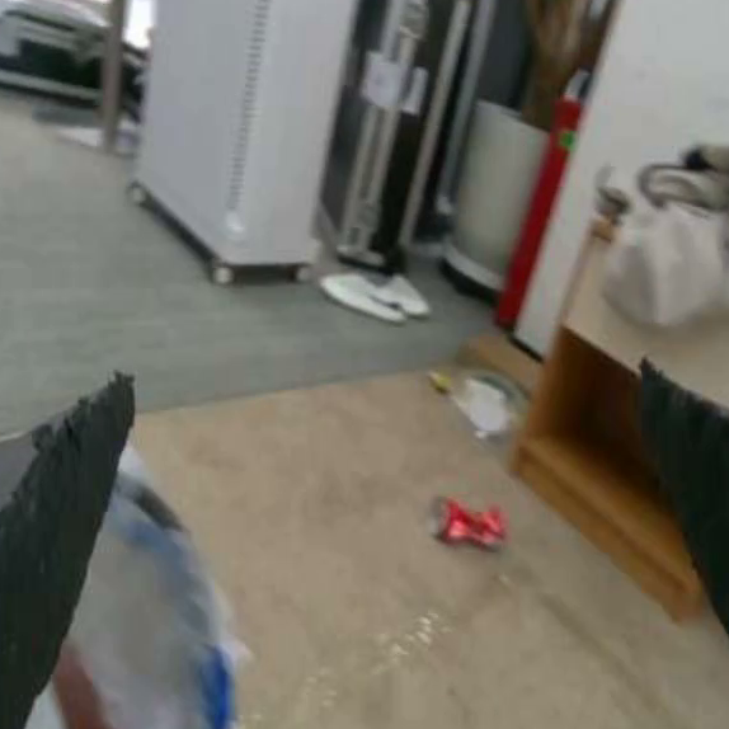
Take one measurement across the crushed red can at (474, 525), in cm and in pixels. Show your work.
True span ≈ 13.7 cm
Edges: (431, 517), (506, 532)
Span in pixels = sqrt((506 - 431)^2 + (532 - 517)^2) = 76 px
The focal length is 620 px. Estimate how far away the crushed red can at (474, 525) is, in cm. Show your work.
Depth = focal length * true span / span in pixels = 620 * 13.7 / 76 = 111.8 cm
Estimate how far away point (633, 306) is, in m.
1.106
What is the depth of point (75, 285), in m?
1.438
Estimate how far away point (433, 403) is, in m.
1.518
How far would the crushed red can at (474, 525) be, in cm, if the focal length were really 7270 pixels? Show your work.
Depth = focal length * true span / span in pixels = 7270 * 13.7 / 76 = 1310.5 cm
